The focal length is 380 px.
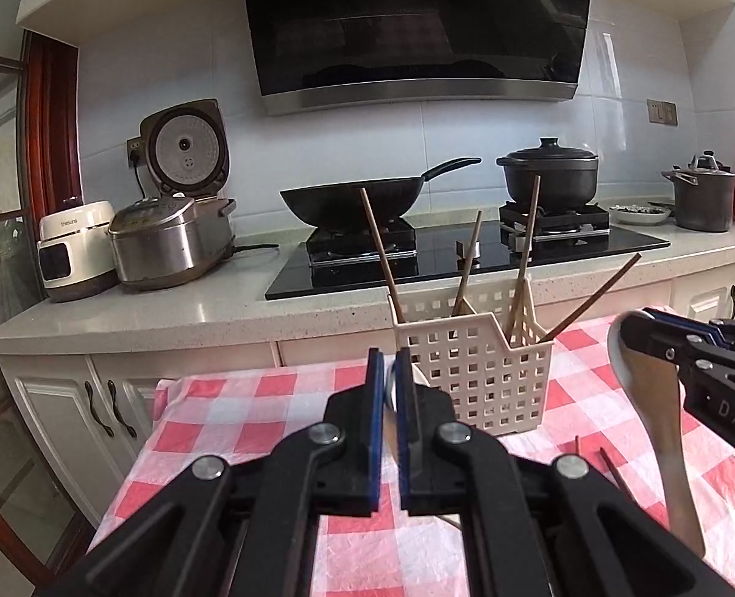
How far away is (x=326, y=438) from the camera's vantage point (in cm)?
7.6

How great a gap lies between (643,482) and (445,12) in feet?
3.230

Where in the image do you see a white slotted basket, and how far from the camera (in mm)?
[473, 373], 325 mm

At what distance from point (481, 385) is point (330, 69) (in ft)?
2.726

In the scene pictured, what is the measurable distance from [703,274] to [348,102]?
3.138 ft

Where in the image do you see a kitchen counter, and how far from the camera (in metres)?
(208, 306), 0.588 metres

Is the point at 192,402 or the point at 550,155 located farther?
the point at 550,155

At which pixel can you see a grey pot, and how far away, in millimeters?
(699, 199), 643 millimeters

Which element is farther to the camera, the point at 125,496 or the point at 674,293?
the point at 674,293

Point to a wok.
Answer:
(355, 199)

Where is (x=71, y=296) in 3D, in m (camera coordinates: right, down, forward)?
(-0.740, 0.015, 0.723)

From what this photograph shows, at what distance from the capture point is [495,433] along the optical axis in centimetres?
35.1

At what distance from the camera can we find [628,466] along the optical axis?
0.267m

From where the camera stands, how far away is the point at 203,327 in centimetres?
51.9

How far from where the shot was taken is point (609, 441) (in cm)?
30.6

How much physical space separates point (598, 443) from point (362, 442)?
349 mm

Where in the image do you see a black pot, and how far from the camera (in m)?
(549,171), 0.685 m

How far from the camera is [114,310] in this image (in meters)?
0.632

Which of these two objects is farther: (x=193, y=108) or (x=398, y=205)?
(x=193, y=108)

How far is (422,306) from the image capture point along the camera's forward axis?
1.262 ft

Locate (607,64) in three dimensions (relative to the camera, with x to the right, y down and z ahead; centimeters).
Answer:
(83.2, -80.3, 92.0)

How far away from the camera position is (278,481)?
0.209 feet
